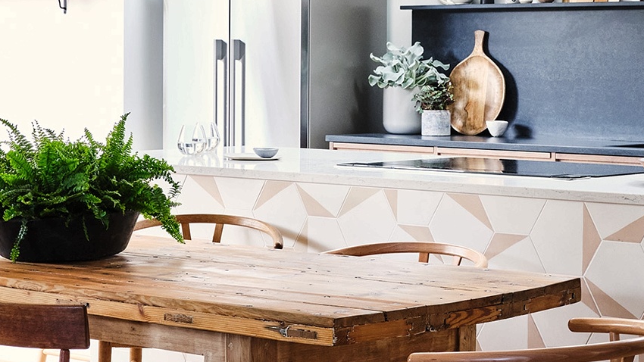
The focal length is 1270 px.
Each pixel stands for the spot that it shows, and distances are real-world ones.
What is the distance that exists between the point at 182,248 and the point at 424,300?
0.92 meters

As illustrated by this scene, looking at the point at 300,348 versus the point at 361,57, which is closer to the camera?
the point at 300,348

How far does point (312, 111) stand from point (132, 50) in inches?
42.9

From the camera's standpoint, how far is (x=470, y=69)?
643 centimetres

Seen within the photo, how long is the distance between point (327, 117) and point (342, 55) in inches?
12.9

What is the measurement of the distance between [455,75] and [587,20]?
75 cm

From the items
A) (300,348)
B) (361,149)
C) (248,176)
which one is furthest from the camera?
(361,149)

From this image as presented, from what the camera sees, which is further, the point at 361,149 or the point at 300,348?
the point at 361,149

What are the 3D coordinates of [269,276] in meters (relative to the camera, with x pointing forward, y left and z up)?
(2.60, 0.11, -0.20)

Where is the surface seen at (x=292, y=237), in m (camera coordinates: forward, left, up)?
(3.74, 0.09, -0.17)

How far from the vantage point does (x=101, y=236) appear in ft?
9.07

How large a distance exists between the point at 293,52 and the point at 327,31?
237 millimetres

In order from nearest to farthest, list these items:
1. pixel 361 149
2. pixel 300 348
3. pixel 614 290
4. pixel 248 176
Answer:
pixel 300 348, pixel 614 290, pixel 248 176, pixel 361 149

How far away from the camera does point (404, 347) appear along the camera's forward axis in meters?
2.48

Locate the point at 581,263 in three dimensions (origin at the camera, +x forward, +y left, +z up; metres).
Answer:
(3.14, -0.65, -0.21)

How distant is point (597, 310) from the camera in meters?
3.11

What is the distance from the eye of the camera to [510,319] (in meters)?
3.26

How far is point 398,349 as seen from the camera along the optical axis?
2468 millimetres

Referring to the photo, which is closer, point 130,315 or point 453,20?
point 130,315

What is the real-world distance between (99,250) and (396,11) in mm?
4078

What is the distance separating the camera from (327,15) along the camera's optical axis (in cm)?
627

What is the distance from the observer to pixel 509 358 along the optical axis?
2.04m

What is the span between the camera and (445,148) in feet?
19.4
